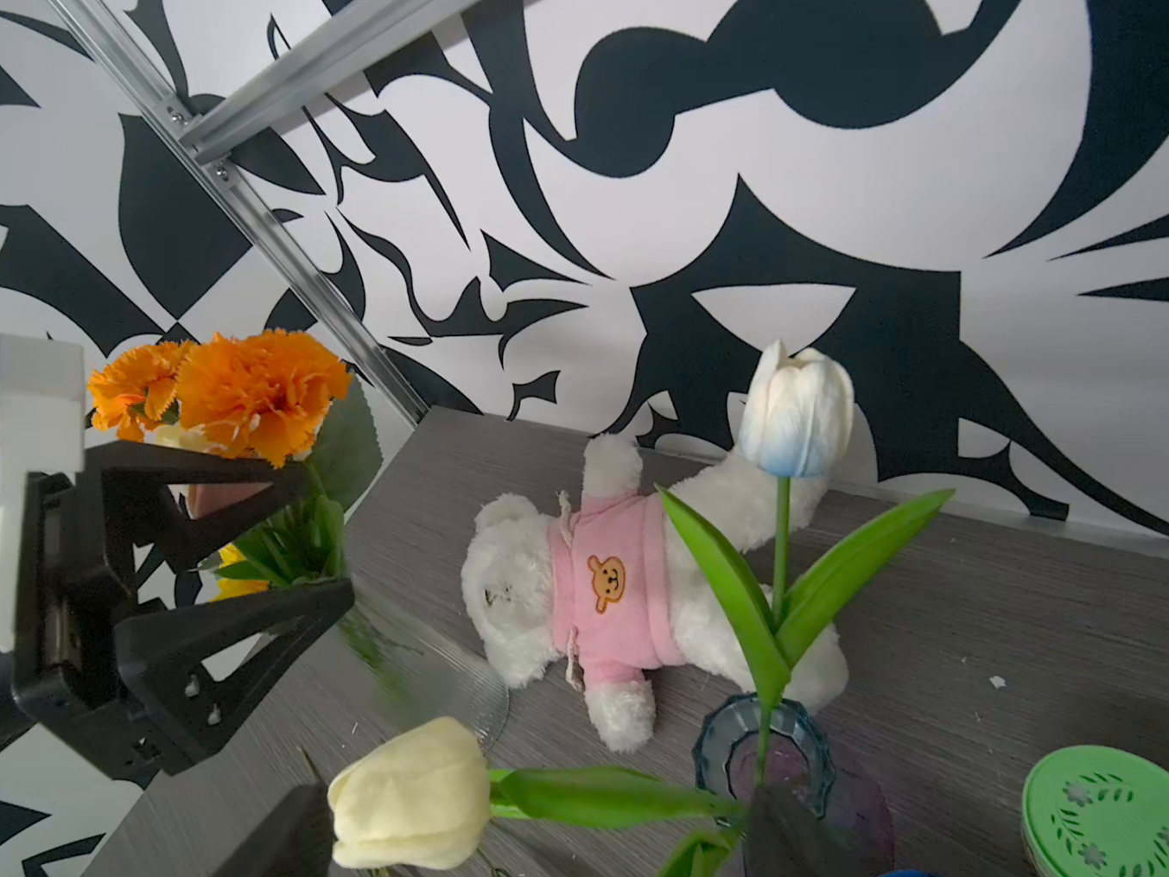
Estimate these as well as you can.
the white tulip @ (796, 408)/the orange marigolds @ (247, 395) farther from lens:
The orange marigolds.
the white tulip @ (796, 408) grasp width:
1.5 inches.
est. distance the cream tulip @ (410, 793) to the orange marigolds @ (247, 395):
7.4 inches.
